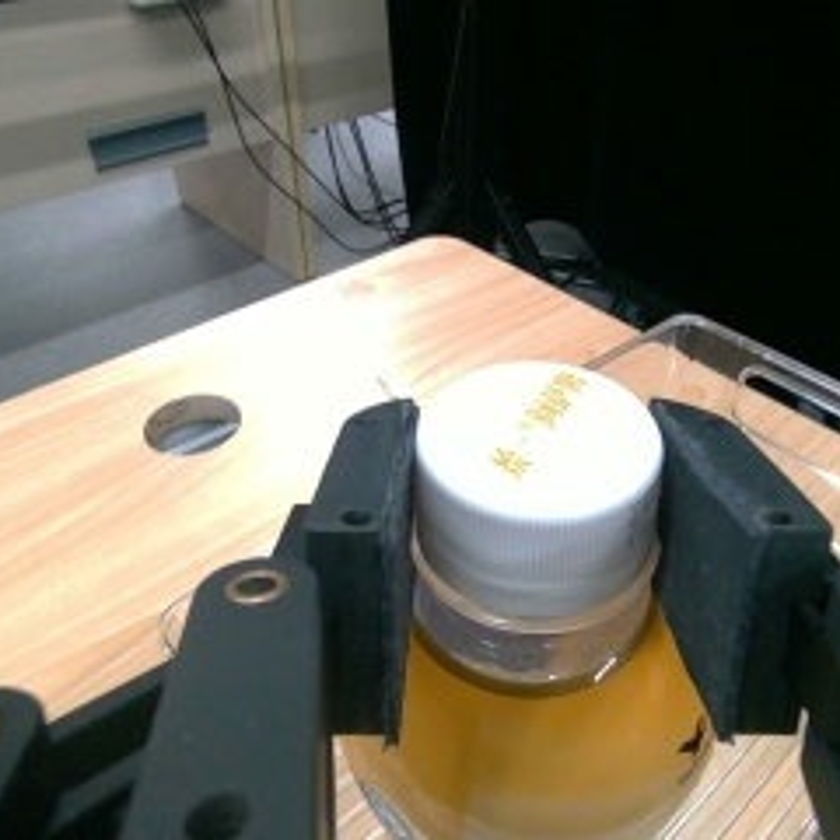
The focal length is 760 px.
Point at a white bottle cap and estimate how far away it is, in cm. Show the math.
Location: (537, 435)
Endpoints: (418, 490), (656, 490)
Apparent size = 656 - 418 = 238 px
Physical size ≈ 2.5 cm
Distance from the camera = focal length * physical size / apparent size = 760 * 2.5 / 238 = 8.0 cm
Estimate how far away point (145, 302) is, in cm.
161.1
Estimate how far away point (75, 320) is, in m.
1.549
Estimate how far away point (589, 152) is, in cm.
146.2
